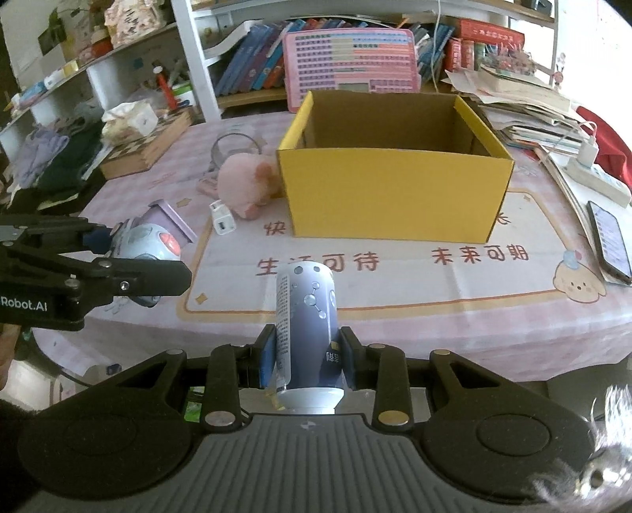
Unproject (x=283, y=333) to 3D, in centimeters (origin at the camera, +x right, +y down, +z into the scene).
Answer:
(-1.0, 3.2, 13.3)

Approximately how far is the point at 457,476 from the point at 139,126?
0.753 meters

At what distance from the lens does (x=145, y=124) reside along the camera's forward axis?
573 millimetres

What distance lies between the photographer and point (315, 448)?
46mm

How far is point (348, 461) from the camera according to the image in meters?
0.042

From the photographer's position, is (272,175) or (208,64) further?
(208,64)

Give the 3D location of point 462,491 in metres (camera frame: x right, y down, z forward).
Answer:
(0.025, 0.037, 0.032)

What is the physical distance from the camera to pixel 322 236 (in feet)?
1.140

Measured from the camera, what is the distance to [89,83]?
805 mm

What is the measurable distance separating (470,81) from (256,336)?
693mm

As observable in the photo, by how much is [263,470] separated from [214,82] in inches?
34.19

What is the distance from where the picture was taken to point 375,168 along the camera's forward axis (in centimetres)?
26.5

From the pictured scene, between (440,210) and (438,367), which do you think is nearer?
(438,367)

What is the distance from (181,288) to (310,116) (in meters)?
0.341

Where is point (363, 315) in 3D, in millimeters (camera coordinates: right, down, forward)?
(54, 50, 276)

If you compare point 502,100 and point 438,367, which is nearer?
point 438,367

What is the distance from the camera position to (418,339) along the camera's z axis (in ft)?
0.827

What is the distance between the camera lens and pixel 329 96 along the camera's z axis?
38.6cm

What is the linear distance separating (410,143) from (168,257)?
0.416 m

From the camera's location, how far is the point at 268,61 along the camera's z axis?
2.093 ft

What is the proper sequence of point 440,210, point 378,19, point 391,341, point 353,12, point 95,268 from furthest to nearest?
point 353,12 → point 378,19 → point 440,210 → point 391,341 → point 95,268

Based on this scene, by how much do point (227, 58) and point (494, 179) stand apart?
0.759 metres

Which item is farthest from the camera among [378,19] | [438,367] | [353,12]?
[353,12]
